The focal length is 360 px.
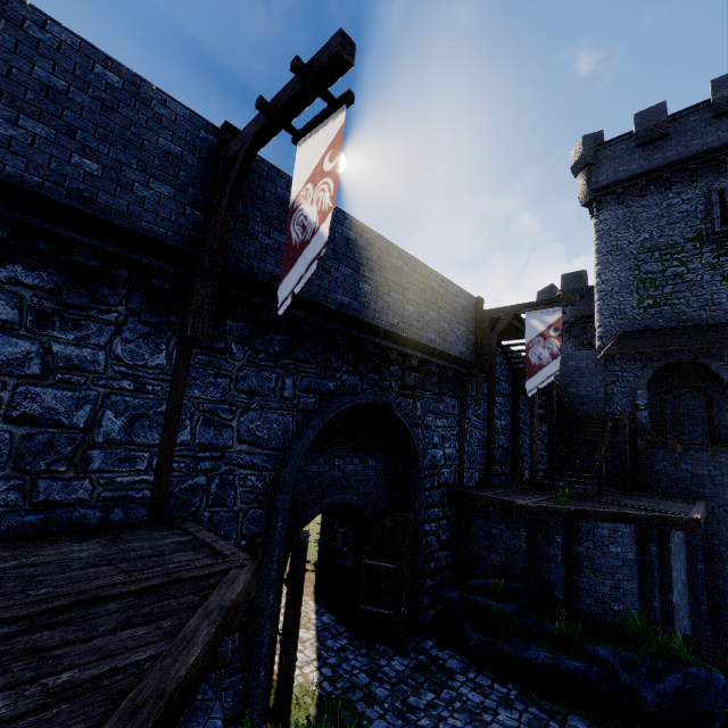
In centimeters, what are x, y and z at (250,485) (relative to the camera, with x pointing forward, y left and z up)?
(725, 225, -241)

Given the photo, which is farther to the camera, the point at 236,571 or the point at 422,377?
the point at 422,377

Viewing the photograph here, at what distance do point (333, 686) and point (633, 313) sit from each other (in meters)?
20.5

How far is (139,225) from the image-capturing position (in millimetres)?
5621

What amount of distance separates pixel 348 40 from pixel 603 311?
20319 mm

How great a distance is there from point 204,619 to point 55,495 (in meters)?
3.51

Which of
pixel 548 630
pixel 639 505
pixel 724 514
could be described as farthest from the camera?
pixel 724 514

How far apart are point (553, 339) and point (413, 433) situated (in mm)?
5258

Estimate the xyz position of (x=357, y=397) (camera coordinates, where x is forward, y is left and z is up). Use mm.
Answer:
(9211, 158, -849)

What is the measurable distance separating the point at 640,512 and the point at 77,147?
1552 centimetres

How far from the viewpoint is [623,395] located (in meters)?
18.4

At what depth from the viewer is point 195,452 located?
21.4ft

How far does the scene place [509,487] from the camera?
46.6 ft

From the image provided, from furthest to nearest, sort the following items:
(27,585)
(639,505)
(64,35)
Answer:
(639,505), (64,35), (27,585)

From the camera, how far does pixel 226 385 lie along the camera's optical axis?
702cm

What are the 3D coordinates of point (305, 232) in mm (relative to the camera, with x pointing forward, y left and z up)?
(4961, 798, 1791)

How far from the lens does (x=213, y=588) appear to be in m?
3.85

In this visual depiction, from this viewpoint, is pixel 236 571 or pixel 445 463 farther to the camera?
pixel 445 463

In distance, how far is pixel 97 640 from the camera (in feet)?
9.29

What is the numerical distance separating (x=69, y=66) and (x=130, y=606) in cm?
695

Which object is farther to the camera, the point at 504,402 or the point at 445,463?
the point at 504,402

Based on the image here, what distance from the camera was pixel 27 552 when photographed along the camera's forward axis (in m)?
4.31

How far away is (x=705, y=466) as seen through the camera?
1583cm
